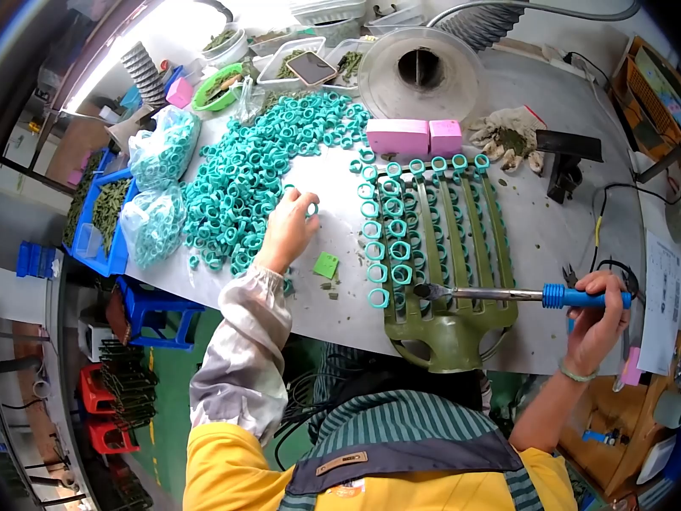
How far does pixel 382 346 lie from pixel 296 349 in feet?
2.748

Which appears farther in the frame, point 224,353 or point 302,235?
point 302,235

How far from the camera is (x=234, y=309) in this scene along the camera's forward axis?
1.059 ft

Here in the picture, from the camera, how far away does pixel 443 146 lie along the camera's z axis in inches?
16.23

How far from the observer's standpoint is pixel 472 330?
1.042ft

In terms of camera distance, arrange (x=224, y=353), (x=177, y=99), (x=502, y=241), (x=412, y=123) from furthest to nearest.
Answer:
(x=177, y=99), (x=412, y=123), (x=502, y=241), (x=224, y=353)

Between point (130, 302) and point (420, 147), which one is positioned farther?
point (130, 302)

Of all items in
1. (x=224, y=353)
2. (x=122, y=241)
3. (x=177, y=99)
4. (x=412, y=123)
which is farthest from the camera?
(x=177, y=99)

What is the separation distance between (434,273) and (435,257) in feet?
0.078

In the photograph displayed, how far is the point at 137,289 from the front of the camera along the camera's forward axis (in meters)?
1.009

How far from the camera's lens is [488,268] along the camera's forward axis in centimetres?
34.3

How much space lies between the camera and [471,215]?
0.372 metres

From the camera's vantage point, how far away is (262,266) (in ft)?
1.145

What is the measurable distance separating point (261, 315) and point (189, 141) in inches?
21.05

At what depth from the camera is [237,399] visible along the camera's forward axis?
266 mm

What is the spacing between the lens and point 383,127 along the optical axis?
0.414 metres

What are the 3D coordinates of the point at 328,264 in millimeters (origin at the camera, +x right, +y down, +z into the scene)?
(-21, 16, 455)

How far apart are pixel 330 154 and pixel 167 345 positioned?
1.473 metres

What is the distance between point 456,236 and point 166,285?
668 mm

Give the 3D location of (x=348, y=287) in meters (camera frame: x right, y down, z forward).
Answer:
(0.014, 0.053, 0.437)

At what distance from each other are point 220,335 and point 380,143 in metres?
0.416

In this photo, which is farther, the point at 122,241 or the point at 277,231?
the point at 122,241

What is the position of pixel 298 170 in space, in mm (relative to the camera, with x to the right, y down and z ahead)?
(-88, -178, 527)
